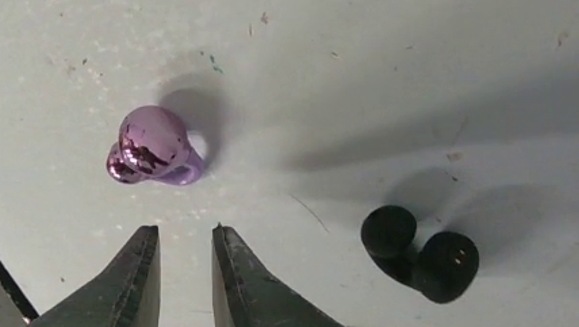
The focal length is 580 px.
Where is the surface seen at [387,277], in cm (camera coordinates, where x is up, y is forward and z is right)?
(-3.0, 16.0, 2.5)

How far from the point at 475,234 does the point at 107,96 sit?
0.101 meters

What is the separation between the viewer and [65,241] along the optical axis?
207 mm

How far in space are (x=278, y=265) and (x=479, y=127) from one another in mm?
72

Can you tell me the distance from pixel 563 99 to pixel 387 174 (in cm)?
3.9

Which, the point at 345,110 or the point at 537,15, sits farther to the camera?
the point at 345,110

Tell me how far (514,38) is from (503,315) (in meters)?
0.073

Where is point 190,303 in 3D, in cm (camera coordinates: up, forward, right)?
(-4.9, 20.0, -3.5)

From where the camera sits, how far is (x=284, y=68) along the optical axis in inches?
5.29

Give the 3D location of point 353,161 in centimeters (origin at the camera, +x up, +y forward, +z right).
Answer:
(0.0, 14.3, 1.4)

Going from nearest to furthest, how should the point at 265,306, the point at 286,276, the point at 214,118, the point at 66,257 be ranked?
the point at 265,306 < the point at 214,118 < the point at 286,276 < the point at 66,257

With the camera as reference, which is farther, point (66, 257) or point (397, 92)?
point (66, 257)

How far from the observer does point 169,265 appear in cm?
19.2

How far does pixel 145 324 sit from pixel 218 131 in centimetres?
6.8

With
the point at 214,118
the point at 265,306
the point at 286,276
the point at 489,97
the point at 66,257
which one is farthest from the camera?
the point at 66,257

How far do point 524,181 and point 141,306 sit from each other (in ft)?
0.278

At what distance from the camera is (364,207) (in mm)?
149

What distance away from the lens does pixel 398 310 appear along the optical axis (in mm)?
166

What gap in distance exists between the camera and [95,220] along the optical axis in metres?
0.193

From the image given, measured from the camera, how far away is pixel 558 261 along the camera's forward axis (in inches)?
5.49

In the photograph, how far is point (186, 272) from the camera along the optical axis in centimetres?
19.1

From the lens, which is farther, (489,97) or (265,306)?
(489,97)

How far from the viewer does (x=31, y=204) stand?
0.662 feet
